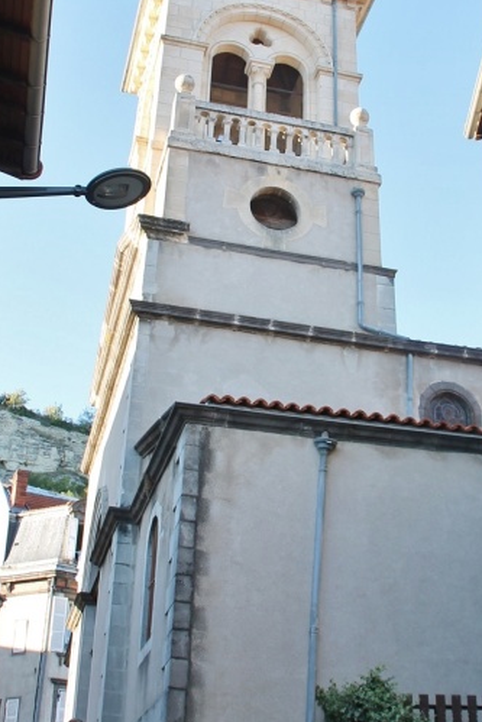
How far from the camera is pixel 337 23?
24.9 metres

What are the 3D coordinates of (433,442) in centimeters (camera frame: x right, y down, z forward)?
(228, 96, 1280)

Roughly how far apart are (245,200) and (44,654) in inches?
1180

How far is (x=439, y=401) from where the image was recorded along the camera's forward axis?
59.0ft

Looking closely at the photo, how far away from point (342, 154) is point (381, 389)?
229 inches

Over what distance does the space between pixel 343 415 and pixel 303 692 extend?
3224 mm

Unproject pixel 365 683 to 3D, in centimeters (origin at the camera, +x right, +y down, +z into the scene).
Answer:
(118, 306, 1036)

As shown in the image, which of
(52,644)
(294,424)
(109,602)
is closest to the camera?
(294,424)

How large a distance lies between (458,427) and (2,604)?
38273 mm

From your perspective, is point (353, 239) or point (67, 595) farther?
point (67, 595)

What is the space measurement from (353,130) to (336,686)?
13.2m

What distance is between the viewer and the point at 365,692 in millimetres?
10104

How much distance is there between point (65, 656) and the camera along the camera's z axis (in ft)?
144

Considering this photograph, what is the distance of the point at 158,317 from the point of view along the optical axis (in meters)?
17.2

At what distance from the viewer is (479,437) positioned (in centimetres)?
1296

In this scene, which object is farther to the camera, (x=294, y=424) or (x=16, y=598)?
(x=16, y=598)

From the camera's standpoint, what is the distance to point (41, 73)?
9101 mm

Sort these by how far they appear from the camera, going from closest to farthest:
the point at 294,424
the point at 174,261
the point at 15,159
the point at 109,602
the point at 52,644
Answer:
the point at 15,159
the point at 294,424
the point at 109,602
the point at 174,261
the point at 52,644

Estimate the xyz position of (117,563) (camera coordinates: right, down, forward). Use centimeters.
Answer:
(-169, 278, 1511)

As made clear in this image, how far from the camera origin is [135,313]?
676 inches

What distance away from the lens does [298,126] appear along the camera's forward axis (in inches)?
833

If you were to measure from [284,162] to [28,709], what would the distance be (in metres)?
31.0

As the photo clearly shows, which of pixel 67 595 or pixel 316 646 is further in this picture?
pixel 67 595
